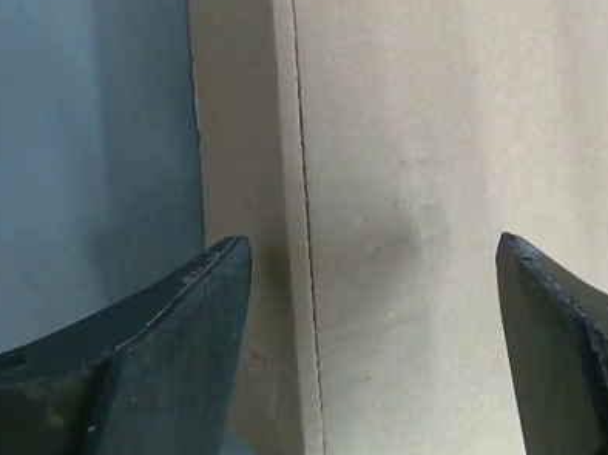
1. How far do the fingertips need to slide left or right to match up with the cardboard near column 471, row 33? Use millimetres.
right by 29 millimetres
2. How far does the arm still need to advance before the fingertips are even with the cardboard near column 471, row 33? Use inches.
2.5 inches
